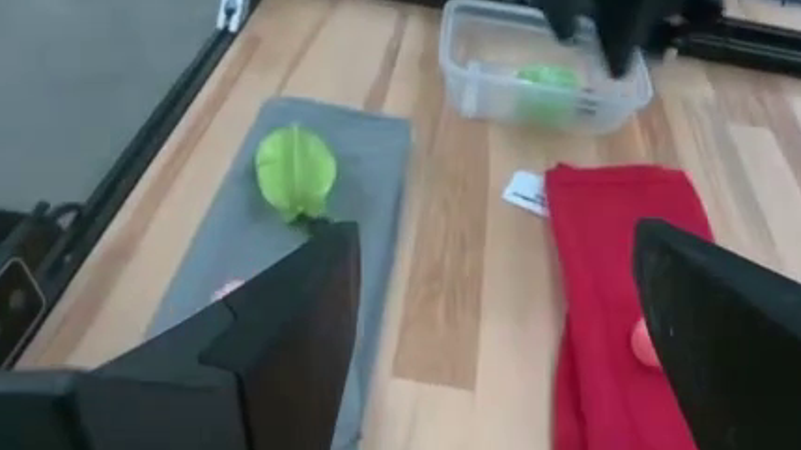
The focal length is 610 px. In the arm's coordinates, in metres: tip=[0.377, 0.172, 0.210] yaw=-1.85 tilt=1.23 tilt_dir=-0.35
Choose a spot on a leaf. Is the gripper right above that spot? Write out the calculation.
Leaf: pixel (295, 159)
Where the gripper would land: below the picture
Gap right in the picture: about -0.068 m
Gap up in the picture: about 0.205 m
Picture right, in the arm's axes = (cos(yaw), sin(yaw)) = (cos(-1.85), sin(-1.85)) = (-0.276, -0.961)
Picture up, in the arm's axes = (-sin(yaw), cos(yaw)) = (0.961, -0.276)
Move = gap right * picture right + gap up * picture up = -0.068 * (-0.276, -0.961) + 0.205 * (0.961, -0.276) = (0.216, 0.009) m
Target = tip + move = (0.377, 0.172) + (0.216, 0.009) = (0.593, 0.181) m
Distance to move = sqrt(0.216^2 + 0.009^2) = 0.216 m
Lined up (within 0.02 m)? 0.216 >= 0.02, so no
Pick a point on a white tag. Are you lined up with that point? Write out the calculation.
White tag: pixel (523, 193)
Where the gripper would land: below the picture
Gap right in the picture: about 0.091 m
Gap up in the picture: about 0.241 m
Picture right, in the arm's axes = (cos(yaw), sin(yaw)) = (cos(-1.85), sin(-1.85)) = (-0.276, -0.961)
Picture up, in the arm's axes = (-sin(yaw), cos(yaw)) = (0.961, -0.276)
Move = gap right * picture right + gap up * picture up = 0.091 * (-0.276, -0.961) + 0.241 * (0.961, -0.276) = (0.206, -0.154) m
Target = tip + move = (0.377, 0.172) + (0.206, -0.154) = (0.583, 0.018) m
Distance to move = sqrt(0.206^2 + (-0.154)^2) = 0.257 m
Lined up (within 0.02 m)? 0.257 >= 0.02, so no
